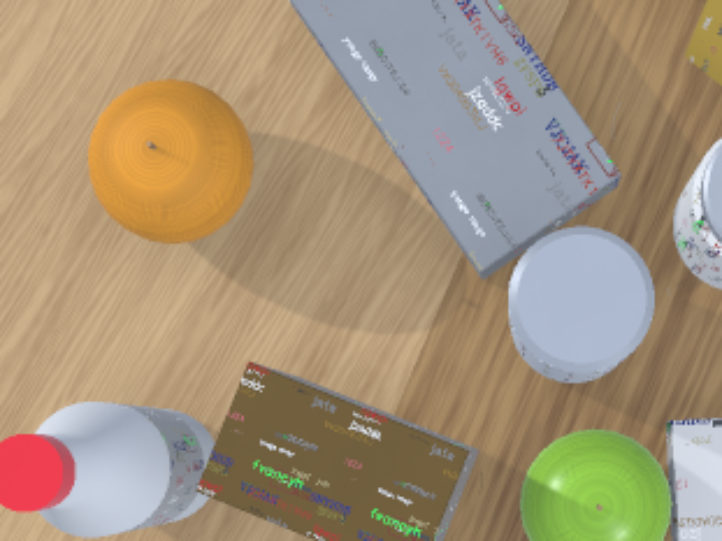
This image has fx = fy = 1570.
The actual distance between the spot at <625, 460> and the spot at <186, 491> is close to 21.3 centimetres.
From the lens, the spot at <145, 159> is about 77.2 centimetres away.
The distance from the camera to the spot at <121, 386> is 83.9 centimetres.
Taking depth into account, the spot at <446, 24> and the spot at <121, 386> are 25.5 centimetres apart.
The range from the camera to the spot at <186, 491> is 75.9 centimetres.
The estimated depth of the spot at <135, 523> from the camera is 70.0 centimetres.
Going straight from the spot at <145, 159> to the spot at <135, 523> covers 18.2 centimetres.
